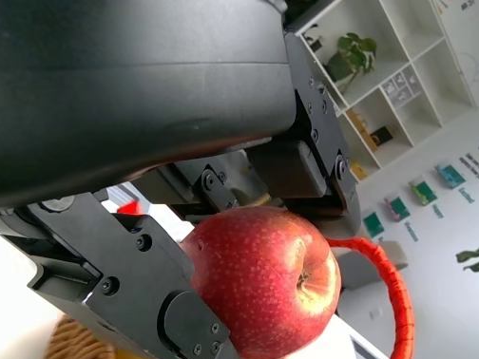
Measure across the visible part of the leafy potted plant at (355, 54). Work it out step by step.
True size ≈ 50.0 cm
Opposite edges: (329, 75), (373, 40)
Apparent size = √((373 − 329)² + (75 − 40)²) = 56 px
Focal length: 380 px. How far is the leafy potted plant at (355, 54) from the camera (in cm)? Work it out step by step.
Distance = focal length × true size / apparent size = 380 × 50.0 / 56 = 339.3 cm
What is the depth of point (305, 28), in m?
3.096
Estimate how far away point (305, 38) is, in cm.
328.1
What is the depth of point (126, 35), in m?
0.061
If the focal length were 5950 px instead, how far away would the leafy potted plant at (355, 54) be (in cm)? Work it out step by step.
Distance = focal length × true size / apparent size = 5950 × 50.0 / 56 = 5312.5 cm
